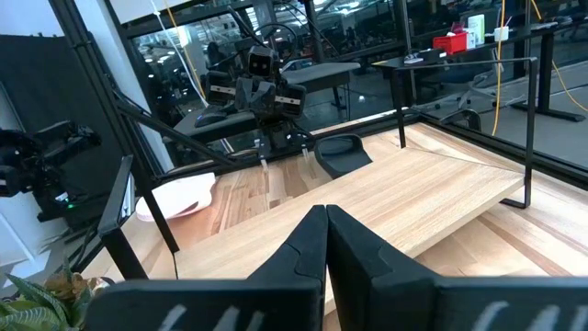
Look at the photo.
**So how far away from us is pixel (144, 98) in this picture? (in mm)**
Roughly 3601 mm.

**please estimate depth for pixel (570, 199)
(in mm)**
Roughly 368 mm.

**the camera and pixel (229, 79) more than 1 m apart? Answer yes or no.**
No.

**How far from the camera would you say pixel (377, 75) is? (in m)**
About 3.838 m from the camera.

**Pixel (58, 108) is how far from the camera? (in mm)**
I'd say 2710 mm.

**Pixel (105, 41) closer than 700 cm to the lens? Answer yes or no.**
Yes.

